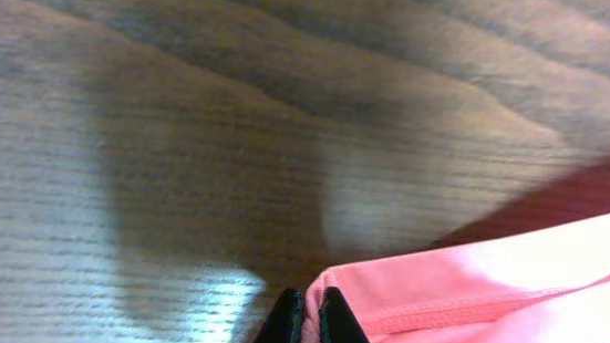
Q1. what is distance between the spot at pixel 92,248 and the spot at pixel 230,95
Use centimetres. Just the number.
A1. 5.5

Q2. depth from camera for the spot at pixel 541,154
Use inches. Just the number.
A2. 4.5

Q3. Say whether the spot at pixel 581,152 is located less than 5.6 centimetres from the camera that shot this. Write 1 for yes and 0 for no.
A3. 0

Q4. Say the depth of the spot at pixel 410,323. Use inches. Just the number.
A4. 4.4

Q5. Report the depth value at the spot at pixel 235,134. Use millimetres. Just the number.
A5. 95

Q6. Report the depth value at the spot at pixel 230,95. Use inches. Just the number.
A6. 3.6

